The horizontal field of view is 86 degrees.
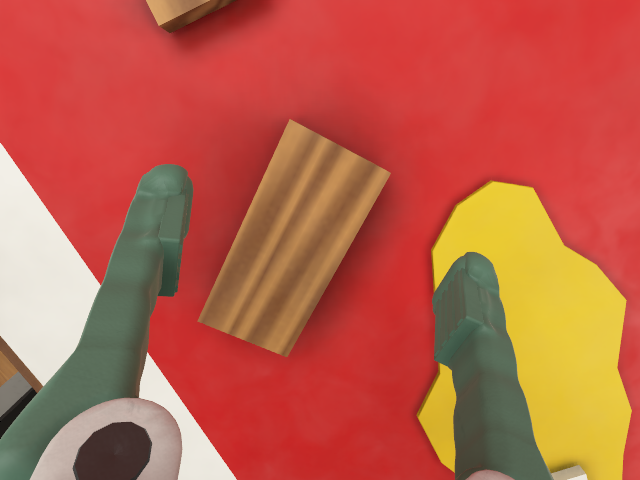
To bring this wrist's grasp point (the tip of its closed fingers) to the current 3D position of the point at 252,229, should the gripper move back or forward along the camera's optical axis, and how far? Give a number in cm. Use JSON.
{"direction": "forward", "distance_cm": 5.6}

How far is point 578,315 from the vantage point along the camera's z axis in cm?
25.2

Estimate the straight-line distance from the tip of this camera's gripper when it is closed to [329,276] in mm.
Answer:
70

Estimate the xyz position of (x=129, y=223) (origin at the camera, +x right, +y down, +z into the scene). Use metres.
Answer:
(-0.053, -0.005, 0.095)

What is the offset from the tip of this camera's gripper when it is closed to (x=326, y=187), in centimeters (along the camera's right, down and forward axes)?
(0.2, -2.9, 5.0)

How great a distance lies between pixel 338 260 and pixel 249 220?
2.18 inches

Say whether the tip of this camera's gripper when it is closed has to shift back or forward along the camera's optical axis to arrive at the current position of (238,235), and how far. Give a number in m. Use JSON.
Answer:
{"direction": "forward", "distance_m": 0.057}

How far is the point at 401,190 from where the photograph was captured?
0.731 ft

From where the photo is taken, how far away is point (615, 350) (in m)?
0.263

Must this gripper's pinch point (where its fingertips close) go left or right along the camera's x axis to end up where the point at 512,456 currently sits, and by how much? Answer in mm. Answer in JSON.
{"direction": "right", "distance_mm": 38}

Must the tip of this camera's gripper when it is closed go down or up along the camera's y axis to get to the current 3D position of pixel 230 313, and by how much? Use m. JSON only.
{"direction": "down", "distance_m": 0.044}

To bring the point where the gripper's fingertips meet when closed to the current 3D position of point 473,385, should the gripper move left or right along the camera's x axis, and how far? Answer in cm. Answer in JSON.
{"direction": "right", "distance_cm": 3.9}

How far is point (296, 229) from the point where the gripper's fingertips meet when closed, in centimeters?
5.9

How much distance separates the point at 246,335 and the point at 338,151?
0.123 m

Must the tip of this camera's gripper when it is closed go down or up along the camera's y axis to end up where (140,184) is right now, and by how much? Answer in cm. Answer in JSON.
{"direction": "up", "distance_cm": 1.8}

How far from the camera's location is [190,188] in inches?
4.64

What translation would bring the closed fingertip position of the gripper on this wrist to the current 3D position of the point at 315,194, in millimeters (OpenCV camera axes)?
(-4, -25, 51)

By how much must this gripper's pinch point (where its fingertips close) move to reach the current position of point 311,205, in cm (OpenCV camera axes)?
(-0.6, -1.9, 5.3)

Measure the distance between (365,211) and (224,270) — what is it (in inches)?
3.44

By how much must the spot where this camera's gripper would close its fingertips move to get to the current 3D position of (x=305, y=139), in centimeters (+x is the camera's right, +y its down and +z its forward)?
(-0.9, -5.2, 4.2)
